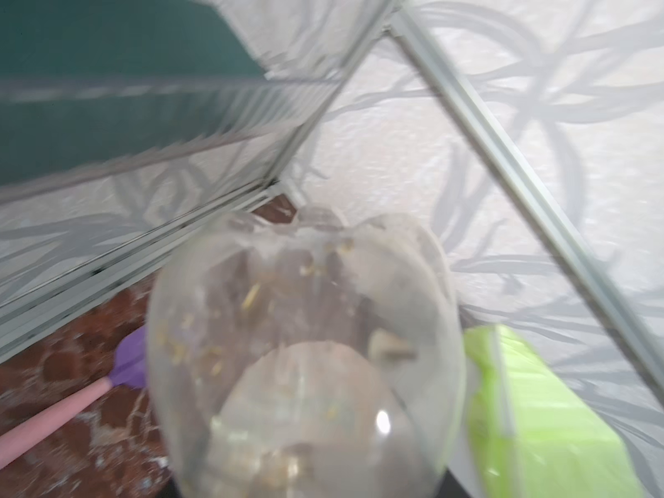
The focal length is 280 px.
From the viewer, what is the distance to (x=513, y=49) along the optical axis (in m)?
0.415

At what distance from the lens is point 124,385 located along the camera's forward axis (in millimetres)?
333

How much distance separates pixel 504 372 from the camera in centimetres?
28.6

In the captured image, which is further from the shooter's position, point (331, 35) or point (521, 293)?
point (521, 293)

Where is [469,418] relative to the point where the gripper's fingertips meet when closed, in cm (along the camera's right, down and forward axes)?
(13.9, 10.3, 18.7)

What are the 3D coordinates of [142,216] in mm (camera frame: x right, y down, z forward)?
(-301, -48, 421)

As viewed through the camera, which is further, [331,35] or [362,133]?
[362,133]

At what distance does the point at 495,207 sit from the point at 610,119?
0.563 ft

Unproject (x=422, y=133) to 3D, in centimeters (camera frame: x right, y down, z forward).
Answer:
(16.1, -19.4, 51.5)

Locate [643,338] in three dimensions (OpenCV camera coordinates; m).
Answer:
(0.493, 0.133, 0.482)

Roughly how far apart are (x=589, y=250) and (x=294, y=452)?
59.7cm

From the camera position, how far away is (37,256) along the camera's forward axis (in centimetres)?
31.1

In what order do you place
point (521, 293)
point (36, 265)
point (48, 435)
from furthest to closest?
point (521, 293), point (36, 265), point (48, 435)

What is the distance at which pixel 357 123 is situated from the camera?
55.5 cm

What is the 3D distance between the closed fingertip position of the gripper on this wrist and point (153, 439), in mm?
361

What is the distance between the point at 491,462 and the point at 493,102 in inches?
17.66

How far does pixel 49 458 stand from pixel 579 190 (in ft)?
2.483

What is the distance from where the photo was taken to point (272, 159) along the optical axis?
2.128 feet

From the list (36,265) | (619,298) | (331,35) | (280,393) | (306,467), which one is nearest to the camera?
(306,467)

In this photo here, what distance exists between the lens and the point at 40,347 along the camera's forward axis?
11.77 inches

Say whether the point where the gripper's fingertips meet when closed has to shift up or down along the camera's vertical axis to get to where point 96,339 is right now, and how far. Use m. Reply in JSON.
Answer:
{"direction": "down", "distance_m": 0.057}

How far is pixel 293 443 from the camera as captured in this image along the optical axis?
0.227 ft

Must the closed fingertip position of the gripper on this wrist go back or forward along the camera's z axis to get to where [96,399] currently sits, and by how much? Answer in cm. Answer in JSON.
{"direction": "forward", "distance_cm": 21.0}

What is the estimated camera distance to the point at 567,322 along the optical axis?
1.825 feet

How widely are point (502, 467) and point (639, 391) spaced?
536 mm

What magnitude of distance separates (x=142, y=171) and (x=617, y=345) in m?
0.814
